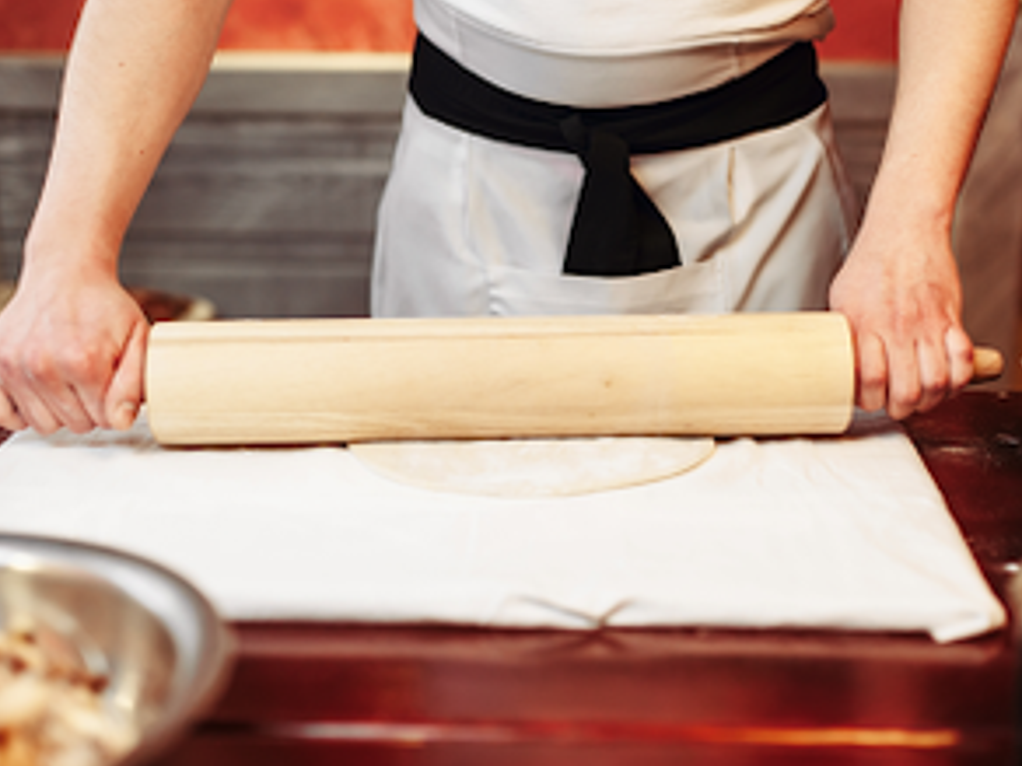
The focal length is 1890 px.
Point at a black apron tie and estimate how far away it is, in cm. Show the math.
Position in the image: (617, 141)
Edges: (425, 113), (824, 103)
Size in the image = √((824 - 425)² + (113 - 103)²) = 399 px
True size ≈ 34.4 cm
Distance from the camera = focal length × true size / size in the image = 1890 × 34.4 / 399 = 162.9 cm
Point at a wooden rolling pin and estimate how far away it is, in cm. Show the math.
Position in the image: (505, 376)
Edges: (148, 383), (995, 369)
Size in the image = √((995 - 148)² + (383 - 369)²) = 847 px
True size ≈ 58.9 cm
Distance from the camera = focal length × true size / size in the image = 1890 × 58.9 / 847 = 131.4 cm
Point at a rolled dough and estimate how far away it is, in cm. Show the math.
Position in the image: (533, 463)
Edges: (358, 459), (712, 452)
Size in the image = √((712 - 358)² + (459 - 452)²) = 354 px
True size ≈ 24.1 cm
Distance from the camera = focal length × true size / size in the image = 1890 × 24.1 / 354 = 128.7 cm
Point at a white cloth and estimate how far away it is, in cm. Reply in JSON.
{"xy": [509, 554], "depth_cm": 115.6}
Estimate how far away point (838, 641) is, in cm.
108.6
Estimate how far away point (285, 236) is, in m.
3.149
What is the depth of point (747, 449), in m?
1.331
